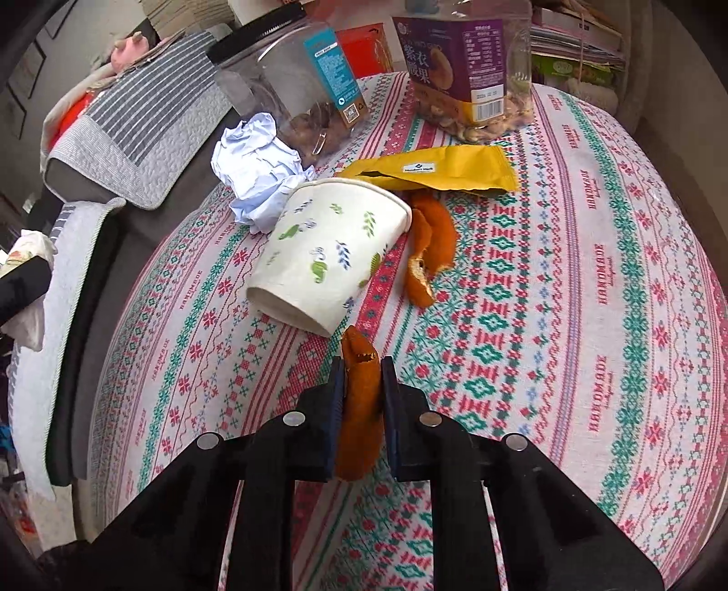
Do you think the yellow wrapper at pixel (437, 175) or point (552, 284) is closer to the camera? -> point (552, 284)
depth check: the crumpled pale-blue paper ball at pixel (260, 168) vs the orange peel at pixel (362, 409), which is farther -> the crumpled pale-blue paper ball
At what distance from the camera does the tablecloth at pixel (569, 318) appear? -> approx. 0.124 m
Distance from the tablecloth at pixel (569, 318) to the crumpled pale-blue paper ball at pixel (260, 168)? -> approx. 0.231 m
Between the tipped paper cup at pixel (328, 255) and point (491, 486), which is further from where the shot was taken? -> the tipped paper cup at pixel (328, 255)
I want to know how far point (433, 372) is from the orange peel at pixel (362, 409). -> approx. 0.052 m
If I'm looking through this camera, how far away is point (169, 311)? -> approx. 0.223 m
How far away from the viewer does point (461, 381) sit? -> approx. 0.130 m
